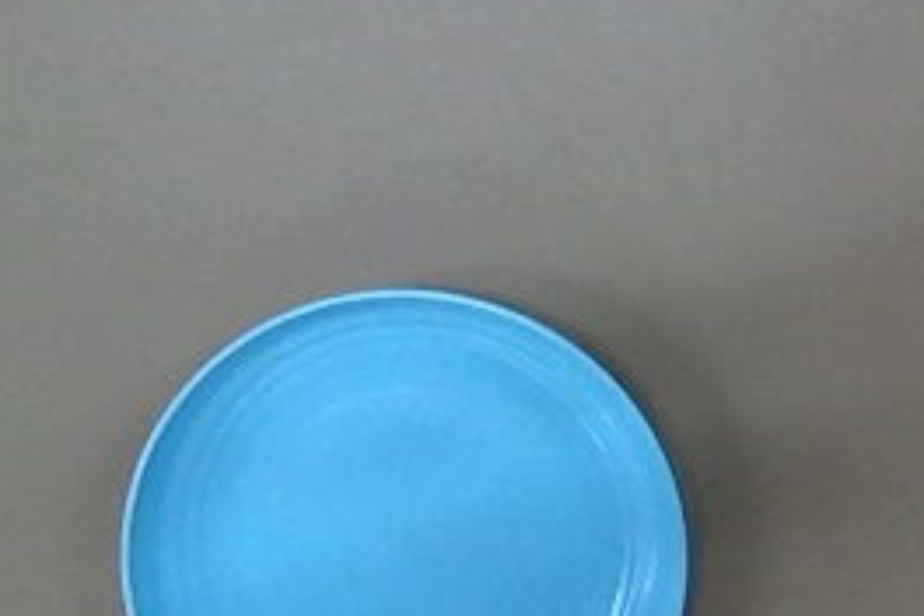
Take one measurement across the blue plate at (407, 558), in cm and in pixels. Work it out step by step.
Real size ≈ 19.7 cm
Edge pixels: (124, 560), (684, 560)
Size in pixels = 684 - 124 = 560 px
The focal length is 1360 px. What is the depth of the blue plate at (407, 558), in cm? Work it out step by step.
Depth = focal length * real size / size in pixels = 1360 * 19.7 / 560 = 47.8 cm
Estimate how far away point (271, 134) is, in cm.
47.9
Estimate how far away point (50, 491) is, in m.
0.492
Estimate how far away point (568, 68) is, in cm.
48.0
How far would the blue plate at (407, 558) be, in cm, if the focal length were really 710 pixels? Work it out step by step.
Depth = focal length * real size / size in pixels = 710 * 19.7 / 560 = 25.0 cm
